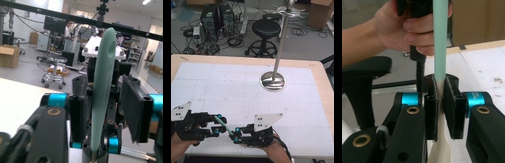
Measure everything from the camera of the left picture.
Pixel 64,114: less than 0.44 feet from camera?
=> yes
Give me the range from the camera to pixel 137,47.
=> Approximately 14.6 feet.
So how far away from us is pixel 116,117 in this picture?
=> 0.6 feet, roughly.
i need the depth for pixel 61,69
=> The camera is 9.6 feet from pixel 61,69.
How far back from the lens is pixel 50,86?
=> I'd estimate 7.7 feet.
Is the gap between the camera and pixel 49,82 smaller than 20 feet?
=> yes
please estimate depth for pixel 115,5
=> Around 14.5 feet.
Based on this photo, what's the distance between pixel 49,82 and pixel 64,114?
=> I'd say 8.0 feet.
